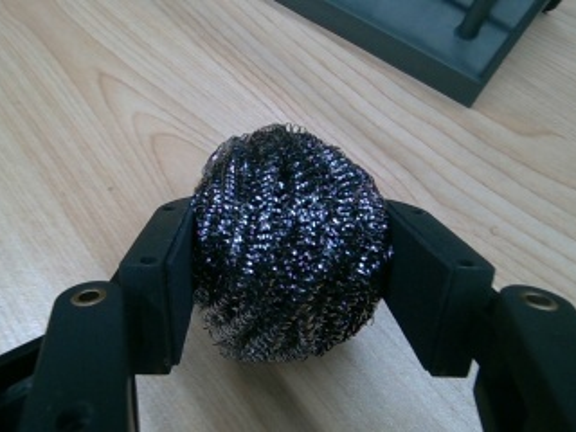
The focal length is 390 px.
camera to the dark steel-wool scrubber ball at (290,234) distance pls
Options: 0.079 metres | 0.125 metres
0.079 metres
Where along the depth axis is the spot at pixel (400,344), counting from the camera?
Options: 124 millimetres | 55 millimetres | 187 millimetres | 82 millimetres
124 millimetres
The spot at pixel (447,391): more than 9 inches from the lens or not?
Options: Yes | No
No
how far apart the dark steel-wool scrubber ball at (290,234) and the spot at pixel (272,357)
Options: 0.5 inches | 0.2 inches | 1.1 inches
1.1 inches
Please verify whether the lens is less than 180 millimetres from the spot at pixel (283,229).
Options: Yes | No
Yes
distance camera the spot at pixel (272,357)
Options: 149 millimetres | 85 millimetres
85 millimetres
